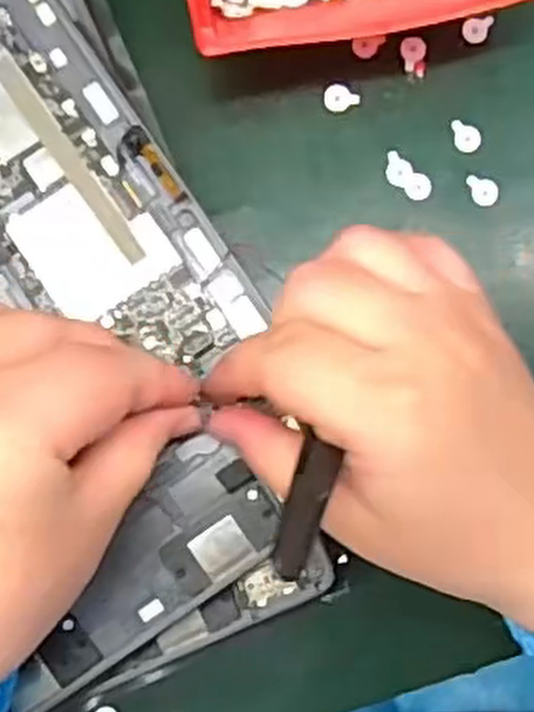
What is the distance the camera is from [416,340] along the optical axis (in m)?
0.234

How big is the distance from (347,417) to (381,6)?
6.56 inches

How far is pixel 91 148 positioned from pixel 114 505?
115 mm

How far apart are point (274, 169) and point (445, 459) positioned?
0.486 ft

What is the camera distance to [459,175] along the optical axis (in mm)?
328

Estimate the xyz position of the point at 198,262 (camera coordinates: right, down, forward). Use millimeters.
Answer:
(-21, -29, 286)

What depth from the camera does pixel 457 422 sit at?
227 mm

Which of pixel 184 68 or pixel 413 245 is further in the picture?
pixel 184 68

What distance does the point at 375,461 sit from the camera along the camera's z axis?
22.9 cm

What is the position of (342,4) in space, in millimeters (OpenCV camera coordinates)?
(27, -122, 324)

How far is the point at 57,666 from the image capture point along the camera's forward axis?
0.279m

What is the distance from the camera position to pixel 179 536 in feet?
0.924

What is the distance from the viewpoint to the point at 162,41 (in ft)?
1.064

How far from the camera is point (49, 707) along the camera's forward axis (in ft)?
0.914

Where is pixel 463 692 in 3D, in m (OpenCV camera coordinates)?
(0.100, 0.172, 0.447)

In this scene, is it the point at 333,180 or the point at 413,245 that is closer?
the point at 413,245

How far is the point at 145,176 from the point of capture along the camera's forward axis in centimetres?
28.7

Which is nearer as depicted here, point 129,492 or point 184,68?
point 129,492

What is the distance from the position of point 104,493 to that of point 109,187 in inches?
3.95

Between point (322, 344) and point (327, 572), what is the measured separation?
0.093 m

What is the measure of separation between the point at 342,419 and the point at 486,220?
0.130 metres
